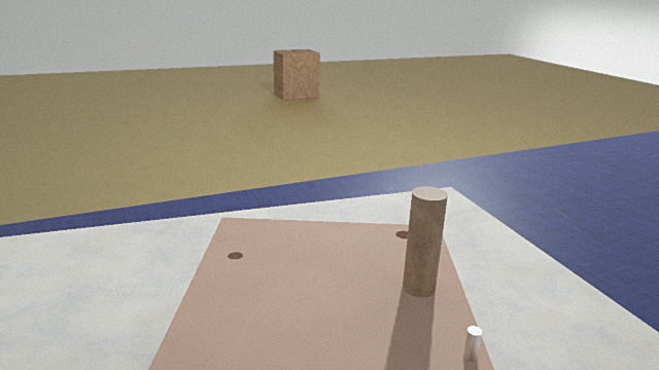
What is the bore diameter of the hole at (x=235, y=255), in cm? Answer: approx. 1.1 centimeters
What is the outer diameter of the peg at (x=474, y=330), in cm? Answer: approx. 0.8 centimeters
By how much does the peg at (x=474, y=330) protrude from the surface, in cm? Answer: approx. 1.8 centimeters
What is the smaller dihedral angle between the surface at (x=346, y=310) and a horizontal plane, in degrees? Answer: approx. 0°
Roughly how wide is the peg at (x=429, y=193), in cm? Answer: approx. 2.2 centimeters
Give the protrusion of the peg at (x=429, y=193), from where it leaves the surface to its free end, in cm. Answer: approx. 7.0 centimeters
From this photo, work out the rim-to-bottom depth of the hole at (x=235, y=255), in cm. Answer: approx. 0.4 centimeters
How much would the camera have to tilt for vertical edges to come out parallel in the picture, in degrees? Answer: approx. 22°
